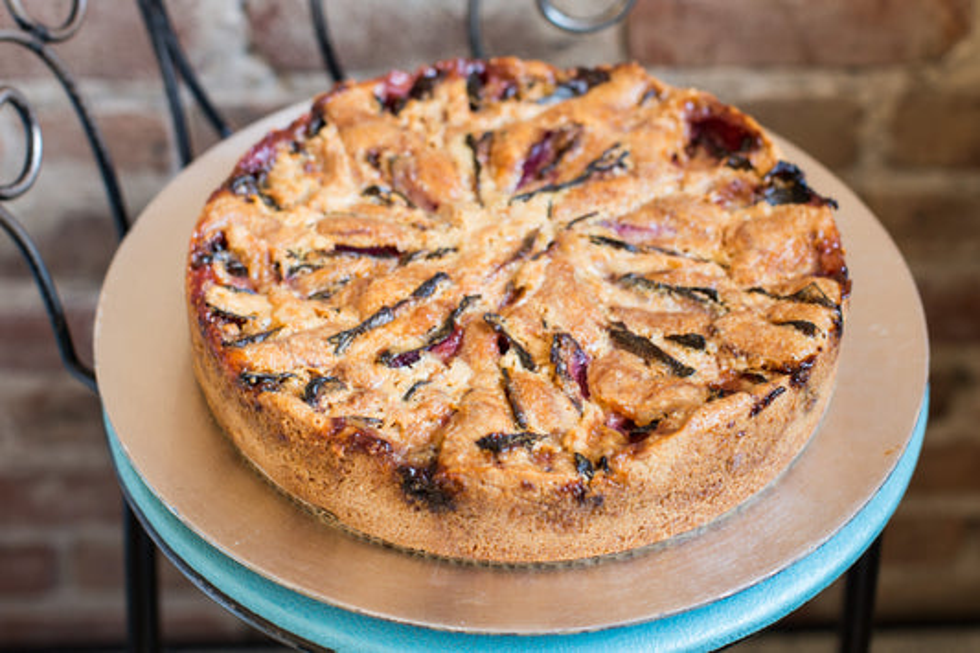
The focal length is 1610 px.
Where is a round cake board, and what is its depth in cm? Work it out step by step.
Location: (493, 593)
Edge pixels: (111, 423), (890, 475)
Size in pixels = sqrt((890 - 111)^2 + (475 - 423)^2) = 781 px
Physical size: about 27.6 cm
Distance = focal length * physical size / size in pixels = 1610 * 27.6 / 781 = 56.9 cm
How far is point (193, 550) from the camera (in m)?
0.556
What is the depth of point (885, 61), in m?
0.904
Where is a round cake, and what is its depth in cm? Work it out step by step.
Location: (517, 308)
Edge pixels: (192, 308), (843, 313)
Size in pixels = sqrt((843 - 192)^2 + (313 - 308)^2) = 651 px
Physical size: about 24.4 cm
Distance = focal length * physical size / size in pixels = 1610 * 24.4 / 651 = 60.3 cm
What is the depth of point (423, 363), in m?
0.589
